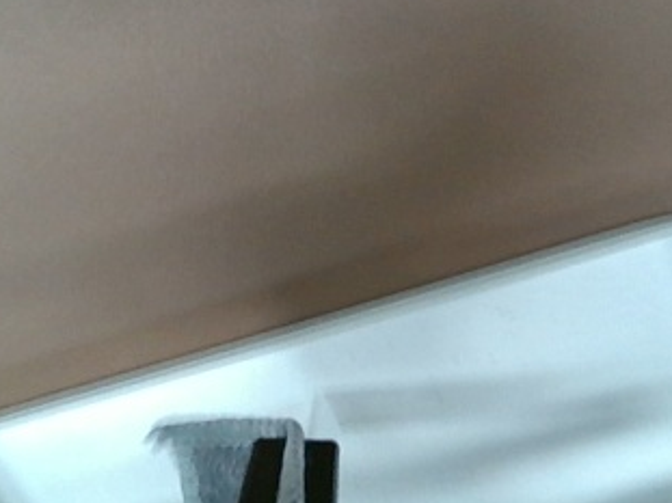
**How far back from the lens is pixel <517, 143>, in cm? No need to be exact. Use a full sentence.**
Pixel <517, 143> lies at roughly 22 centimetres from the camera.

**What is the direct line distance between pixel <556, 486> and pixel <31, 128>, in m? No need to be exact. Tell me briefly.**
Straight-line distance, pixel <556, 486> to pixel <31, 128>: 0.19 metres.

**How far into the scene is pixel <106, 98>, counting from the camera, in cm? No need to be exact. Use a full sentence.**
The distance from the camera to pixel <106, 98> is 22 centimetres.

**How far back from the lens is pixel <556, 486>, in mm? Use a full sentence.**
The camera sees pixel <556, 486> at a depth of 263 millimetres.

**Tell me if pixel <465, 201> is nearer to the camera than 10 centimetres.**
No.

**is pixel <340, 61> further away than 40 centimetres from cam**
No.

